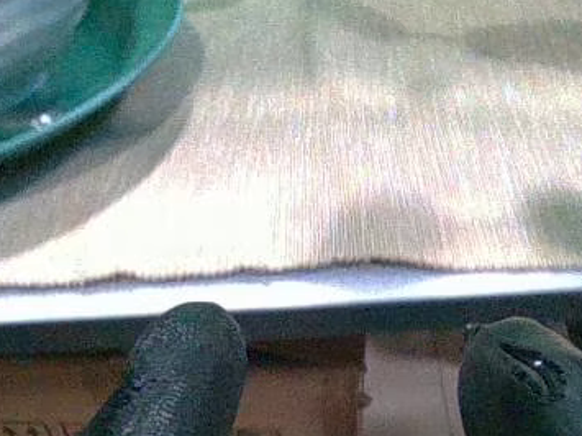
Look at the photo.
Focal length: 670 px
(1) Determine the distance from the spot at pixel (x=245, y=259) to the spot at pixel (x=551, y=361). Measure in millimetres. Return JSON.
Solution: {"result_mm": 170}
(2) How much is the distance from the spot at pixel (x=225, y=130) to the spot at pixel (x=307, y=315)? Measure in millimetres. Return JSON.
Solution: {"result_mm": 115}
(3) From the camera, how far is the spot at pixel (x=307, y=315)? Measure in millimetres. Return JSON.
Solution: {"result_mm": 224}
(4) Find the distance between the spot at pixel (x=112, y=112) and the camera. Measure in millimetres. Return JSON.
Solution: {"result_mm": 326}
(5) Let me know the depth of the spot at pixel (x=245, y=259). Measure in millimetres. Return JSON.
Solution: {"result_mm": 240}
